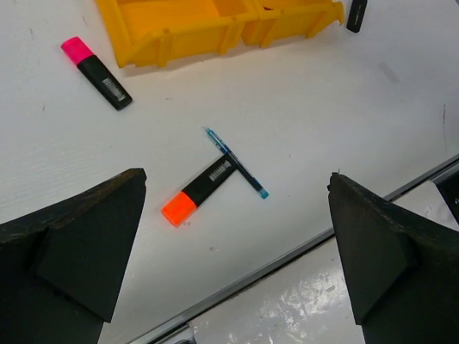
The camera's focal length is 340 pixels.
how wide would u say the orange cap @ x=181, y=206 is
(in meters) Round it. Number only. 0.03
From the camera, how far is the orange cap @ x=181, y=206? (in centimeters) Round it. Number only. 38
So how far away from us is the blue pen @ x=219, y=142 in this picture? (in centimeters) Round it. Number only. 43
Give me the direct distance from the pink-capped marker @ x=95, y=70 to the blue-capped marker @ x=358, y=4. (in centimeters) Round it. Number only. 45
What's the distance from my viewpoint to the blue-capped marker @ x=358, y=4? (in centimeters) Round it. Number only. 59
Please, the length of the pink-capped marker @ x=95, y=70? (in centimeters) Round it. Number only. 11
